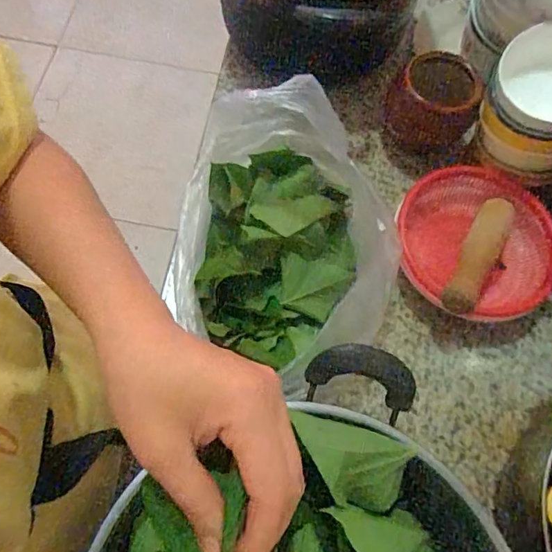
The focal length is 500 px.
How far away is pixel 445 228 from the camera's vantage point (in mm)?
624

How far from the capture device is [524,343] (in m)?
0.591

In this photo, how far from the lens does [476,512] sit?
1.348 ft

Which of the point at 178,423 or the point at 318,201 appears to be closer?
the point at 178,423

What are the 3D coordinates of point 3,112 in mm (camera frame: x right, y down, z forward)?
(-178, -107, 312)

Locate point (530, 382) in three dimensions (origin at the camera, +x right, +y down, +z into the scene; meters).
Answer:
(0.275, 0.115, 0.571)

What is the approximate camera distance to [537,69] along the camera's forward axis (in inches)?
22.06

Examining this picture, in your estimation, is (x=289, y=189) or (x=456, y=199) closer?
(x=289, y=189)

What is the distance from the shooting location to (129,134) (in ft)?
6.374

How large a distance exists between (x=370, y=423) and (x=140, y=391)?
0.824 ft

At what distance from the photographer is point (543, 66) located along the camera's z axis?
1.826ft

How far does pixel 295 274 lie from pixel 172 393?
0.330 meters

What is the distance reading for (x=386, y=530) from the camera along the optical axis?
0.416 m

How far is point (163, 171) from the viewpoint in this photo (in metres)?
1.997

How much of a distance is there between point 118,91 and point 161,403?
6.367ft

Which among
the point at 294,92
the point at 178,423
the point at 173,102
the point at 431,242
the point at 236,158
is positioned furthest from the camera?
the point at 173,102

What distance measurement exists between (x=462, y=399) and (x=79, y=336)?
0.400m

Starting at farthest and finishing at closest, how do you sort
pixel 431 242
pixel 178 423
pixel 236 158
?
pixel 431 242 → pixel 236 158 → pixel 178 423

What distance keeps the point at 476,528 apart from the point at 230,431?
0.973 ft

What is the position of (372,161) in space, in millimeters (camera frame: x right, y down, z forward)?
(125, -151, 665)

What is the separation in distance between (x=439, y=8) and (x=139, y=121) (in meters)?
1.410

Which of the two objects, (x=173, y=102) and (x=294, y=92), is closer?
(x=294, y=92)

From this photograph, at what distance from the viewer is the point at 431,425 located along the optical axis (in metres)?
0.542
